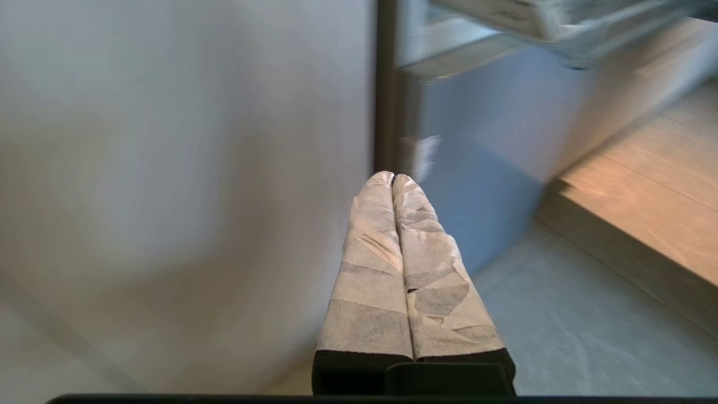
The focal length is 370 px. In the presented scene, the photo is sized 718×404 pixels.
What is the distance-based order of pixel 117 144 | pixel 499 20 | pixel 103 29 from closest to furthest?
pixel 103 29 < pixel 117 144 < pixel 499 20

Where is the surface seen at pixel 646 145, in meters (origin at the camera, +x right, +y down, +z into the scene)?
(1.329, -0.261, 1.669)

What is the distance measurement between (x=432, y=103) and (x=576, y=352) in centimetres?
89.4

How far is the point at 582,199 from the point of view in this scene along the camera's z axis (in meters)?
1.43

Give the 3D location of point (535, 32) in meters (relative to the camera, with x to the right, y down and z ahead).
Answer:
(0.224, -0.212, 0.456)

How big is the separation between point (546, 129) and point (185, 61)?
0.80 metres

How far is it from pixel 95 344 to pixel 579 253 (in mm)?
1357

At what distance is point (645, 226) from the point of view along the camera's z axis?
1341 millimetres

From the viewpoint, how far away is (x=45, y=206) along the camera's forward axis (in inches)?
15.62

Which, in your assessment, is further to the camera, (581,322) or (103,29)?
(581,322)

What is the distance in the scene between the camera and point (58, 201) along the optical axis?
1.316ft

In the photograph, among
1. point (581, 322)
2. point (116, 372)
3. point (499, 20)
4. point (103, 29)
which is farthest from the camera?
point (581, 322)

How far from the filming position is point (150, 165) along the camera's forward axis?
0.44m

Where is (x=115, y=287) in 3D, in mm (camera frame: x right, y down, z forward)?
(-326, 115, 508)

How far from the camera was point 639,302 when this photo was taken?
113.3 centimetres

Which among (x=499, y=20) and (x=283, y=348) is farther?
(x=283, y=348)

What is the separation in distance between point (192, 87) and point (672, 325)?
1.39m

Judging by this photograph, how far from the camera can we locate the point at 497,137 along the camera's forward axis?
0.75 metres

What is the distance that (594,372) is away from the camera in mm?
990

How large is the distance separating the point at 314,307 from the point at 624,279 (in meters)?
1.02

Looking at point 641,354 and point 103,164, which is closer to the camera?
point 103,164

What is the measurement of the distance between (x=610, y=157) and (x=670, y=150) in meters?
0.29

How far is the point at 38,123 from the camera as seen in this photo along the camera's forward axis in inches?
13.86
